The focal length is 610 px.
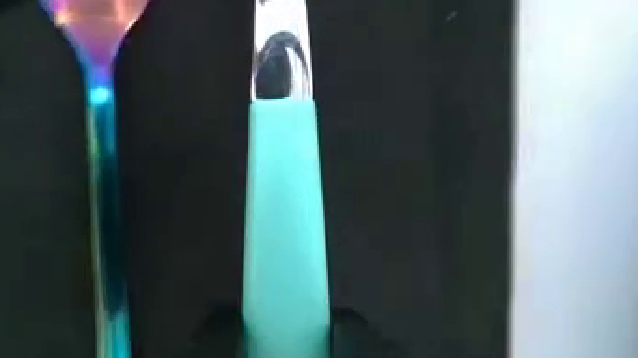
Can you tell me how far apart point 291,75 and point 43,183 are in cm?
5.1

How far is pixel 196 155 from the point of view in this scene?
11.8 cm

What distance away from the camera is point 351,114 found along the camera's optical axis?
0.414 ft

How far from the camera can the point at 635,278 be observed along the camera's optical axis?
164 millimetres

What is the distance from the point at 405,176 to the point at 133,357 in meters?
0.069

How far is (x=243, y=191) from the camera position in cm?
12.2

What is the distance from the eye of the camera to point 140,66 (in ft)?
0.370

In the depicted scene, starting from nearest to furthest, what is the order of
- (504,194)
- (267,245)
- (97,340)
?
1. (267,245)
2. (97,340)
3. (504,194)

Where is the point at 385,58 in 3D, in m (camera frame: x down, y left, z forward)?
(-0.024, -0.013, 0.127)

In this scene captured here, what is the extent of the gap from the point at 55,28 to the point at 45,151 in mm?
22

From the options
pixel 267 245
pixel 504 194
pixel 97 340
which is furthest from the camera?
pixel 504 194

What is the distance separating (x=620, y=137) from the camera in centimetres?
15.7

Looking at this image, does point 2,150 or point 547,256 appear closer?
point 2,150

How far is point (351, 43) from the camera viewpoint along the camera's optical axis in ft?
0.408

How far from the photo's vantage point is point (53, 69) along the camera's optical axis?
107mm

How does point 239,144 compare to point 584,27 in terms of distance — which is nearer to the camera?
point 239,144

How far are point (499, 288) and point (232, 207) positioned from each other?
0.068 metres

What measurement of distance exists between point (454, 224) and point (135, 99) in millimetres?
74

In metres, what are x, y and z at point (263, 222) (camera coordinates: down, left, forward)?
(0.007, 0.009, 0.096)

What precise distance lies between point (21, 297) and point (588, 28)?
13.8cm

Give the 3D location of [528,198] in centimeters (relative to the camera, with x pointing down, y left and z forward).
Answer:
(0.5, -4.9, 15.0)

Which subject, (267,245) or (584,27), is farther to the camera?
(584,27)

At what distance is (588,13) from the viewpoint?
15.0cm
